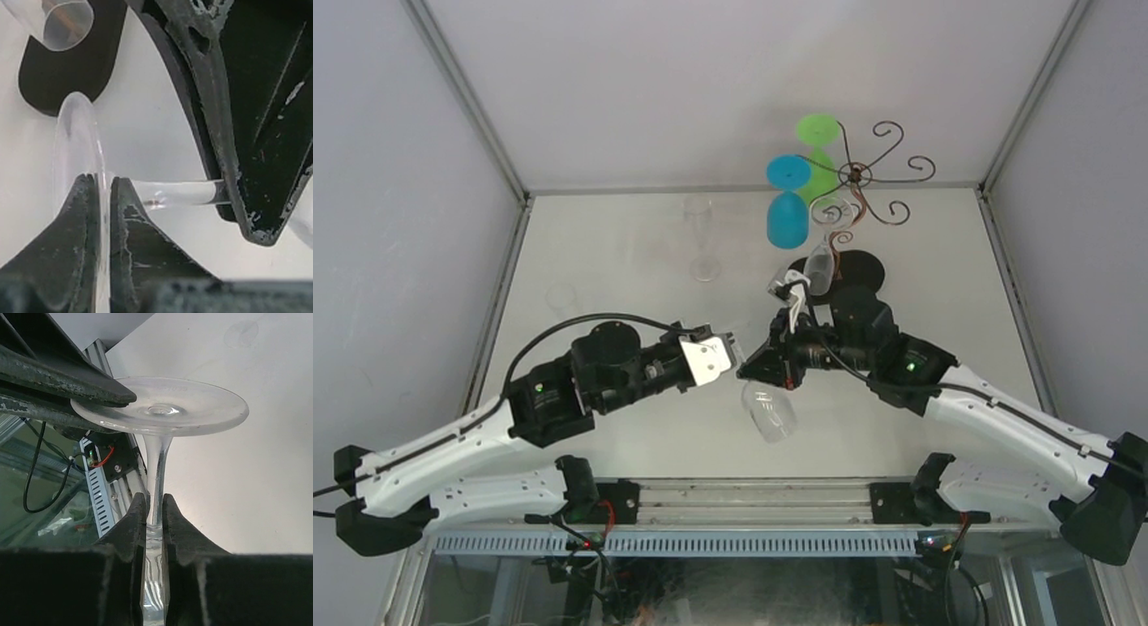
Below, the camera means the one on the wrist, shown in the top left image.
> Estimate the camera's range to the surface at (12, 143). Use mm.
about 583 millimeters
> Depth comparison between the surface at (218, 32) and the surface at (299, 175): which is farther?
the surface at (299, 175)
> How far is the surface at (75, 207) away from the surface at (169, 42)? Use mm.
about 70 millimeters
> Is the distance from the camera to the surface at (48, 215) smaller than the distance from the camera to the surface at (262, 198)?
nope
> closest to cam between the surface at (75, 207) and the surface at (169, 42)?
the surface at (75, 207)
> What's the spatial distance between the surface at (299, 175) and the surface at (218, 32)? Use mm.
about 62 millimeters
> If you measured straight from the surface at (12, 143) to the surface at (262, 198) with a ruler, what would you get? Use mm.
about 459 millimeters
